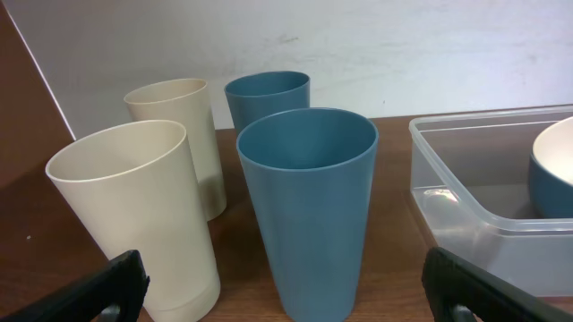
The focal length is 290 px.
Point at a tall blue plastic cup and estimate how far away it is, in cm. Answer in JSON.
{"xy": [265, 98], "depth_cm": 28.2}
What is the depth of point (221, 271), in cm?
30.9
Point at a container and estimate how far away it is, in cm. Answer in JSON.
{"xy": [470, 147], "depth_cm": 35.4}
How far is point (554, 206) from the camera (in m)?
0.28
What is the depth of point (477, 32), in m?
0.53
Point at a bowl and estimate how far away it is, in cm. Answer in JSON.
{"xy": [551, 155], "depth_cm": 29.6}
